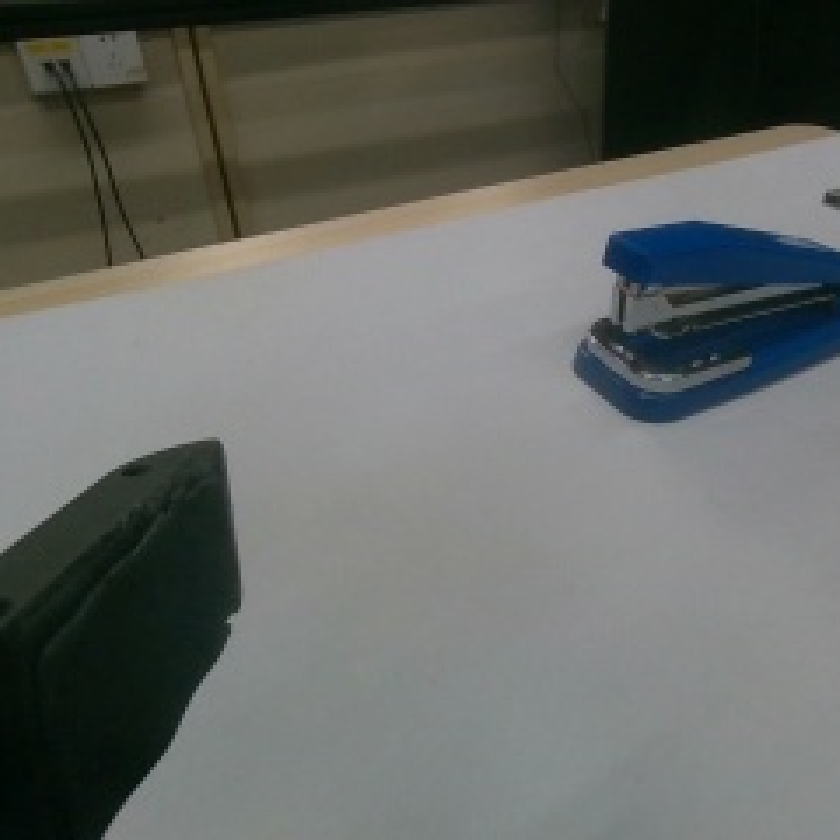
The stapler located at [740, 306] is approximately 68mm in width.
The real-world length of the stapler located at [740, 306] comes to approximately 110mm.
The stapler located at [740, 306] sits 294mm from the camera.
